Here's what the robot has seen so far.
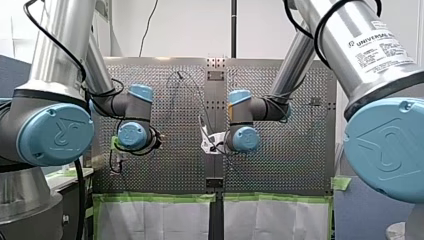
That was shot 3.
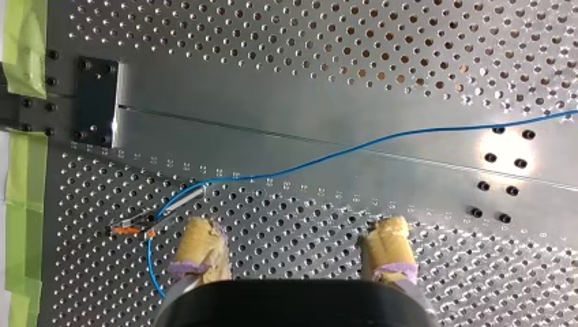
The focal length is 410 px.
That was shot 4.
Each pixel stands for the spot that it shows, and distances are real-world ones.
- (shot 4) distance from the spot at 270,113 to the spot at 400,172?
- 15.5 centimeters.
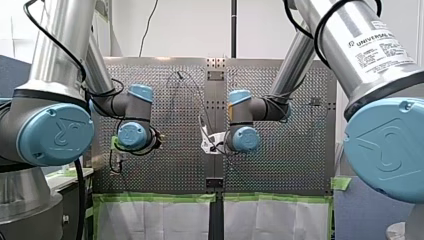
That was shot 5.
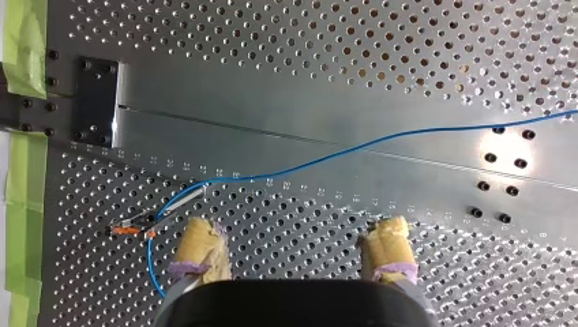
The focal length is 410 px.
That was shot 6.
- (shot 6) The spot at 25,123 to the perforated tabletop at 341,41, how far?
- 38.3 centimeters.
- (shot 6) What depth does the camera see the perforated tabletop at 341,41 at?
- 43.0 centimeters.
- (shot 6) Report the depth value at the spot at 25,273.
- 53.0 centimeters.
